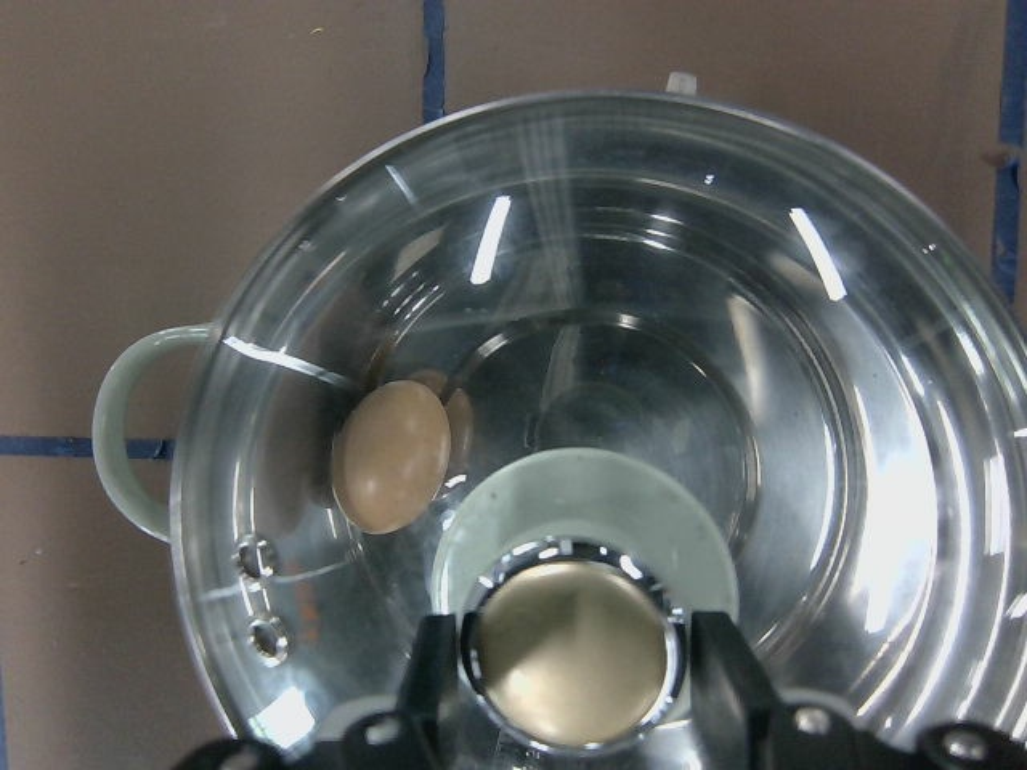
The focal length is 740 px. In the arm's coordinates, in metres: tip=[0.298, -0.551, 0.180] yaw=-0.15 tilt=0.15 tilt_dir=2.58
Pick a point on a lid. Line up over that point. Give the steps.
Lid: at (668, 284)
Going straight down, the gripper lands at: (573, 658)
Offset right in the image ≈ 0.029 m
Offset up in the image ≈ 0.090 m
Image right, in the arm's axes = (cos(yaw), sin(yaw)) = (cos(-0.15), sin(-0.15)) = (0.989, -0.149)
Image up, in the arm's axes = (-sin(yaw), cos(yaw)) = (0.149, 0.989)
Move = offset right × image right + offset up × image up = 0.029 × (0.989, -0.149) + 0.090 × (0.149, 0.989) = (0.042, 0.085) m
Target = tip + move = (0.298, -0.551) + (0.042, 0.085) = (0.340, -0.466) m
Length of the move = √(0.042² + 0.085²) = 0.095 m
Lined up already (within 0.02 m)? 0.095 ≥ 0.02, so no
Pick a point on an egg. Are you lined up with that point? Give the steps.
Egg: at (390, 453)
Going straight down, the gripper lands at: (573, 658)
Offset right in the image ≈ -0.071 m
Offset up in the image ≈ 0.031 m
Image right, in the arm's axes = (cos(yaw), sin(yaw)) = (cos(-0.15), sin(-0.15)) = (0.989, -0.149)
Image up, in the arm's axes = (-sin(yaw), cos(yaw)) = (0.149, 0.989)
Move = offset right × image right + offset up × image up = -0.071 × (0.989, -0.149) + 0.031 × (0.149, 0.989) = (-0.066, 0.041) m
Target = tip + move = (0.298, -0.551) + (-0.066, 0.041) = (0.232, -0.510) m
Length of the move = √((-0.066)² + 0.041²) = 0.078 m
Lined up (within 0.02 m)? 0.078 ≥ 0.02, so no
